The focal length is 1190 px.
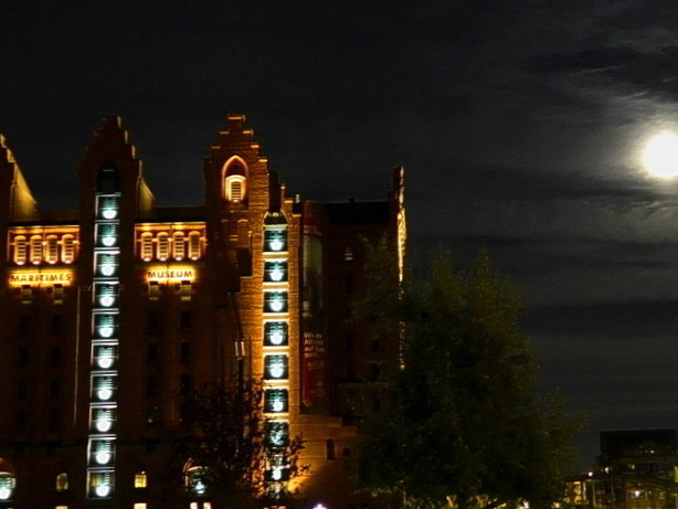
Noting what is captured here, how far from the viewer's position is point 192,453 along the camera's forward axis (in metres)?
37.5

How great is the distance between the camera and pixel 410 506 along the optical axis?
2530 cm

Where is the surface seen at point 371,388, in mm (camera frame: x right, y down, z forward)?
(706, 2887, 25721)

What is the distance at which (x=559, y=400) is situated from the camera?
24485 mm

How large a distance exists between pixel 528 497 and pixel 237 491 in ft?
46.7

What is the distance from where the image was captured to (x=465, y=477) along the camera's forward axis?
75.6 feet

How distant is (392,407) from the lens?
24.2 metres

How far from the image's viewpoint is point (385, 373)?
24.9 m

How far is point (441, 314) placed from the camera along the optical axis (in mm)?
24004

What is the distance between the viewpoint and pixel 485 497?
24.2m

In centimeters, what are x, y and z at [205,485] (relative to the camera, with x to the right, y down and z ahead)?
(-417, 728, 3789)

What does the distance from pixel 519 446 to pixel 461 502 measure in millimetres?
1644

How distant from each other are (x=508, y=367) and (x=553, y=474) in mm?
2377

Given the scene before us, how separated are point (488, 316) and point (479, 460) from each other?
2.91 meters

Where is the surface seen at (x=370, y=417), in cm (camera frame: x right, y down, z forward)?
(65, 337, 2452)

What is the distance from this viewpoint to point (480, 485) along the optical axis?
23399 millimetres

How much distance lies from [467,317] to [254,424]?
18051mm

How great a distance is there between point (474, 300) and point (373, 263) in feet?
8.02
